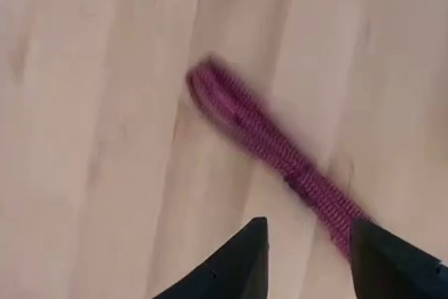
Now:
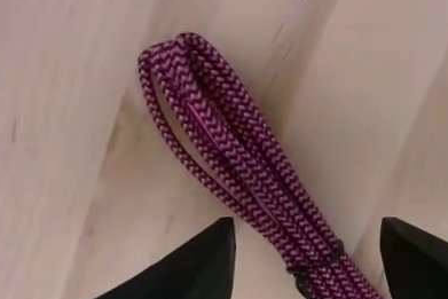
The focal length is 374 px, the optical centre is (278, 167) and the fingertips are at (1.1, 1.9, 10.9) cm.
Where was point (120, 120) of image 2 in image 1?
[179, 114]
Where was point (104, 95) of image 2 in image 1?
[168, 100]
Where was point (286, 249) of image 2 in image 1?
[283, 167]
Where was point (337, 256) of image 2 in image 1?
[314, 168]
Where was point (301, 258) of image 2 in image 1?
[292, 171]
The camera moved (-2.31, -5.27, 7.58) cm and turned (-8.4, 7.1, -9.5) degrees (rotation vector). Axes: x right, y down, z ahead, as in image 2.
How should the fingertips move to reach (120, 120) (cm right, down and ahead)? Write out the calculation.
Same point in image 1: (179, 114)
Lens distortion: small
Without the rotation = (179, 114) rotated by (8.4, -7.1, 9.5) degrees = (139, 32)
Parallax in y = 32 - 120 = -88 px
Pixels from centre = 32 - 167 = -135 px
Depth = (focal length × move down - pixels from centre × move ahead) / parallax = (374 × (-5.27) - (-135) × 7.58) / (-88) = (-1970.98 - (-1023.3)) / (-88) = -947.68 / (-88) = 10.8 cm
Right of the camera = (x - centre x) × depth / focal length = (120 - 278) × 10.8 / 374 = -4.6 cm
Down from the camera = (y - centre y) × depth / focal length = (120 - 167) × 10.8 / 374 = -1.4 cm
From the fingertips = (right, down, depth) - fingertips = (-4.6, -1.4, 10.8) - (1.1, 1.9, 10.9) = (-5.7, -3.3, -0.1) cm
Is that point where the fingertips would close? no
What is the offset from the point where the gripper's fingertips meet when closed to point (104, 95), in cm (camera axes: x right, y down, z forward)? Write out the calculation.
Same point in image 1: (168, 100)
Lens distortion: small
Without the rotation = (168, 100) rotated by (8.4, -7.1, 9.5) degrees = (128, 14)
Parallax in y = 14 - 95 = -81 px
Pixels from centre = 14 - 167 = -153 px
Depth = (focal length × move down - pixels from centre × move ahead) / parallax = (374 × (-5.27) - (-153) × 7.58) / (-81) = (-1970.98 - (-1159.74)) / (-81) = -811.24 / (-81) = 10.0 cm
Right of the camera = (x - centre x) × depth / focal length = (104 - 278) × 10.0 / 374 = -4.7 cm
Down from the camera = (y - centre y) × depth / focal length = (95 - 167) × 10.0 / 374 = -1.9 cm
From the fingertips = (right, down, depth) - fingertips = (-4.7, -1.9, 10.0) - (1.1, 1.9, 10.9) = (-5.8, -3.8, -0.9) cm
Is that point where the fingertips would close? no
